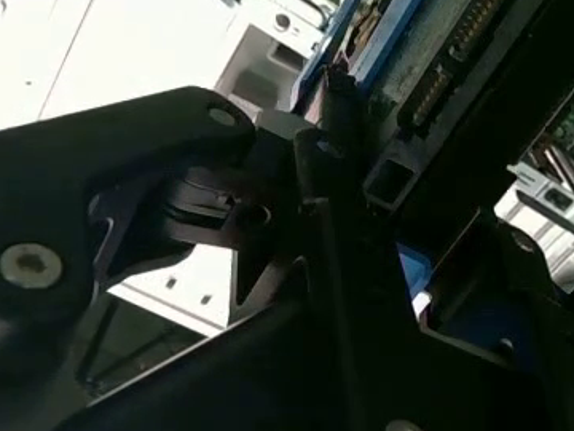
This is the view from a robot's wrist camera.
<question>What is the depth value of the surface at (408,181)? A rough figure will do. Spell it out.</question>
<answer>twelve centimetres</answer>
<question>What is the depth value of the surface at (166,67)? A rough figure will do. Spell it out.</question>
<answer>fifty-four centimetres</answer>
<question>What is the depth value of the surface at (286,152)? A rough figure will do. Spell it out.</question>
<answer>twelve centimetres</answer>
